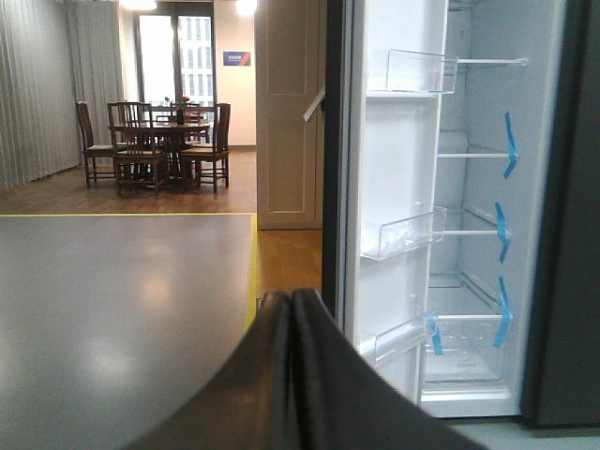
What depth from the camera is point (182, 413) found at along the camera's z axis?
0.217 feet

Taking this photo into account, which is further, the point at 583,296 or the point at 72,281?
the point at 72,281

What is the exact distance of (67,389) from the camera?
1.66 metres

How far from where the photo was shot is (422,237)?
3.749 ft

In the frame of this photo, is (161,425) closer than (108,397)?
Yes

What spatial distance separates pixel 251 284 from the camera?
2.61m

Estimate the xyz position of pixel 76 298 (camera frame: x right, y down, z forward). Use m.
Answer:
(-1.110, 0.495, 2.452)

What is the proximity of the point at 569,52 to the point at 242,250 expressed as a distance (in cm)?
236.9

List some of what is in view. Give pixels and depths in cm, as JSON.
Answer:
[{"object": "fridge", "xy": [478, 234], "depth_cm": 167.3}, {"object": "door", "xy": [390, 187], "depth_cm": 113.0}]

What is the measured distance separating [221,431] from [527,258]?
1523 mm

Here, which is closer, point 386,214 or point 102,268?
point 386,214

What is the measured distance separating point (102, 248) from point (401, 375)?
2.55m

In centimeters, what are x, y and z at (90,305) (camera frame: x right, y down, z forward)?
(-100.2, 51.2, 237.0)

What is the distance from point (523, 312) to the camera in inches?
56.01

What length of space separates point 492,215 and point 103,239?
284.5 cm

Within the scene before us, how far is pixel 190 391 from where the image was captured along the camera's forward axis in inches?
64.84

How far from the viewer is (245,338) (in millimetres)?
91

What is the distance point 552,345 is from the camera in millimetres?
1358
